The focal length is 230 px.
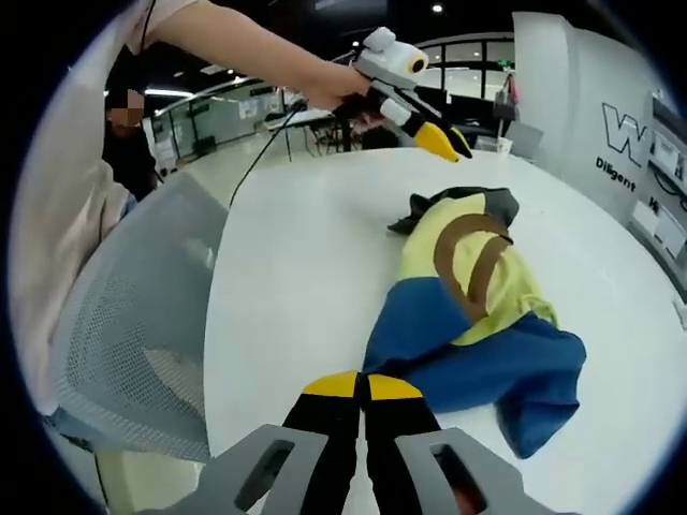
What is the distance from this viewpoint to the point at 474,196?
22.0 centimetres

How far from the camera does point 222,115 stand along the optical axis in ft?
14.309

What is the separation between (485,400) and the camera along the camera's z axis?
5.05 inches

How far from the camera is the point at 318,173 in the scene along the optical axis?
50.6cm

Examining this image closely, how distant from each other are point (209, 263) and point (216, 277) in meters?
0.075

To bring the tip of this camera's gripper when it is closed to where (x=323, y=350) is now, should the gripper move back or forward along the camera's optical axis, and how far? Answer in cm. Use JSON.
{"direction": "forward", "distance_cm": 5.2}

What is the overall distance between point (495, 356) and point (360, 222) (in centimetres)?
25.1

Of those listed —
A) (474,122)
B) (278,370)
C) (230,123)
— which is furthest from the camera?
(230,123)

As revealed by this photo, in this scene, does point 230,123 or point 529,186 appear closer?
point 529,186

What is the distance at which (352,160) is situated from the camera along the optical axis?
58.4cm

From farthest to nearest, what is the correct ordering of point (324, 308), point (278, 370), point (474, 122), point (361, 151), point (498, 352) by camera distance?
point (474, 122)
point (361, 151)
point (324, 308)
point (278, 370)
point (498, 352)

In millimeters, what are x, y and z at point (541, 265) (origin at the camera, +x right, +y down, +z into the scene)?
(259, -4, 241)

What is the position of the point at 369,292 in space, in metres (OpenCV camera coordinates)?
(0.014, 0.024, 0.226)

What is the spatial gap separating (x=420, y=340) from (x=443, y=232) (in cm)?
11.2

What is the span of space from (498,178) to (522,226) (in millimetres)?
276

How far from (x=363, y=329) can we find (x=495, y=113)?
9.133 ft

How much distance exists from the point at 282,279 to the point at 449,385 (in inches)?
7.68

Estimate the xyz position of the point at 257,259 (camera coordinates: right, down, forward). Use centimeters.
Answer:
(-12.7, -1.2, 27.3)

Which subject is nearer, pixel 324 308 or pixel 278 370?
pixel 278 370

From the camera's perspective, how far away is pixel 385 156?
610mm

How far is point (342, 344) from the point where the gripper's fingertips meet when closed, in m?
0.060

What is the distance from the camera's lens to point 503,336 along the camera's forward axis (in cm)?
14.6

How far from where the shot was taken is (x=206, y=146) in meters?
4.782

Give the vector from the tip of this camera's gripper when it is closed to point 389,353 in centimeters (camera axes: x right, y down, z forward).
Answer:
(0.9, -0.2, 0.8)

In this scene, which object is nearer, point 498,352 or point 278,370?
point 498,352

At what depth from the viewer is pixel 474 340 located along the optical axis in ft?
0.508

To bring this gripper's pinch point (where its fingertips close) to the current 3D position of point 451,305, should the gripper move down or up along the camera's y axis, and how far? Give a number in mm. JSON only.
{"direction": "up", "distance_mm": 27}
